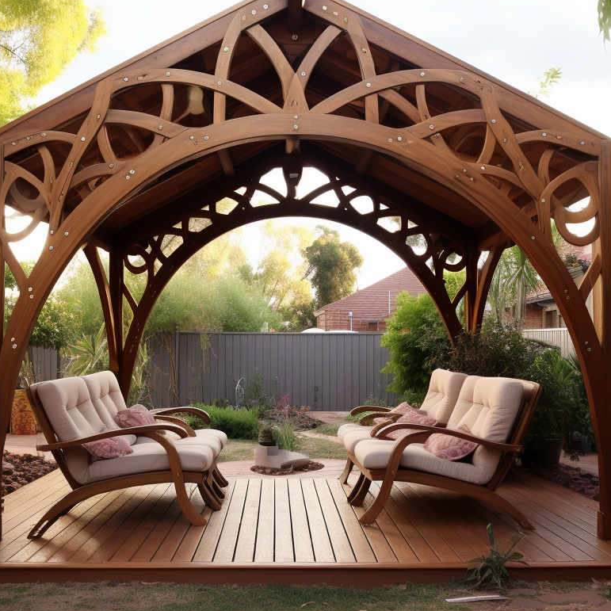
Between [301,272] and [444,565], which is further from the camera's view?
[301,272]

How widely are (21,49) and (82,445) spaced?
8.69 m

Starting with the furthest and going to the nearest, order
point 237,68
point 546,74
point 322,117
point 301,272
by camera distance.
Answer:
point 301,272 → point 546,74 → point 237,68 → point 322,117

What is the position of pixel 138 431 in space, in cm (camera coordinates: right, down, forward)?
(-105, 79, 464)

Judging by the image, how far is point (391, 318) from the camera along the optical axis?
31.0 feet

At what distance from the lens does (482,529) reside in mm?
4721

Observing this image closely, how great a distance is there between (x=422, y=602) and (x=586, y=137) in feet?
9.66

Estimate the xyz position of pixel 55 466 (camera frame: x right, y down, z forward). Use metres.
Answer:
(-2.49, 1.60, 7.35)

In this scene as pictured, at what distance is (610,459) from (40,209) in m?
3.85

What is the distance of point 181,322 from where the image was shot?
41.8 ft

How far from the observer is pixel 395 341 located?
879 cm

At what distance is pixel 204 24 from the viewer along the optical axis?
460cm

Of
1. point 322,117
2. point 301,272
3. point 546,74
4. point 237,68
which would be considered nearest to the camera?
point 322,117

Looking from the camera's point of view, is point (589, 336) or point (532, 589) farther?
point (589, 336)

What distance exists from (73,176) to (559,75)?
9516 mm

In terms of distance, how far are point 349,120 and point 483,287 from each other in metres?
3.80

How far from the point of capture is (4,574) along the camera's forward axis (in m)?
3.92

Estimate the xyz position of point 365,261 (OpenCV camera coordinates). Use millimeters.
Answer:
(2787, -2026, 34087)

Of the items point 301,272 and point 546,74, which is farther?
point 301,272

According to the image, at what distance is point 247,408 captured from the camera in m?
12.1

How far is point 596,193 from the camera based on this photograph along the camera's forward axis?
15.2 feet

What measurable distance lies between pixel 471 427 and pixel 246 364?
7.96 m

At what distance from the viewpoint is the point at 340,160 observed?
785 centimetres
